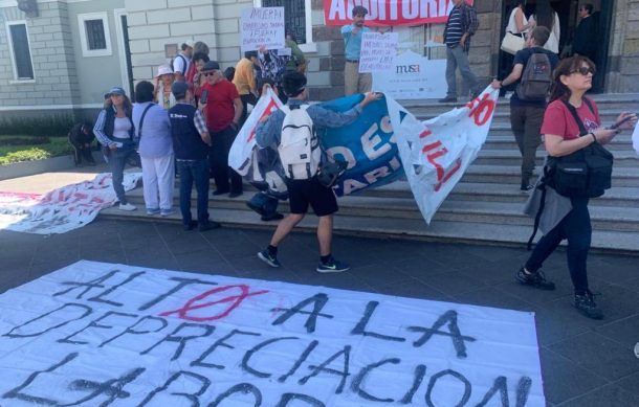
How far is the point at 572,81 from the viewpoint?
11.9 feet

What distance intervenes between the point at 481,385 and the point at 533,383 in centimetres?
31

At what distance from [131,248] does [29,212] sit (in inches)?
110

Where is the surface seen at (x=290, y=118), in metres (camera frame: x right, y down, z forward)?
(-0.25, -0.74, 4.47)

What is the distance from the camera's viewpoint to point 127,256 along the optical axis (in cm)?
566

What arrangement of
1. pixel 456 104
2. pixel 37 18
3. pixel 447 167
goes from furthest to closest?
pixel 37 18, pixel 456 104, pixel 447 167

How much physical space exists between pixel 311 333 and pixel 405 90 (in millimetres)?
6976

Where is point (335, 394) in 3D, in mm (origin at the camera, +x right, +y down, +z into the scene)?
(94, 1111, 2992)

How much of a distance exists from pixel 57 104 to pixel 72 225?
14.6 m

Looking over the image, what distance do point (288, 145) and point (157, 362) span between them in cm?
204

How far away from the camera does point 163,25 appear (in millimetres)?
11320

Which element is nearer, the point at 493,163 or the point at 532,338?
the point at 532,338

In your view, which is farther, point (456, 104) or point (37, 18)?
point (37, 18)

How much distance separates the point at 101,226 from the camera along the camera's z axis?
6.95m

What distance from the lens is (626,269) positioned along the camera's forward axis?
15.3ft

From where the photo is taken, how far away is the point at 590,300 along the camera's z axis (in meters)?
3.83

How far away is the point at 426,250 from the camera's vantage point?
17.6ft

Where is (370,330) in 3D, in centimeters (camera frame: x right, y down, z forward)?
(36, 91, 370)

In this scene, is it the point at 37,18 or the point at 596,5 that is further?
the point at 37,18

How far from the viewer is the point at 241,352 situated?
137 inches

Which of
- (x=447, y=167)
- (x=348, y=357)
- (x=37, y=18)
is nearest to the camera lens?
(x=348, y=357)

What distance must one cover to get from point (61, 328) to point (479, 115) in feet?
14.5

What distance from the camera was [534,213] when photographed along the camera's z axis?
4070mm
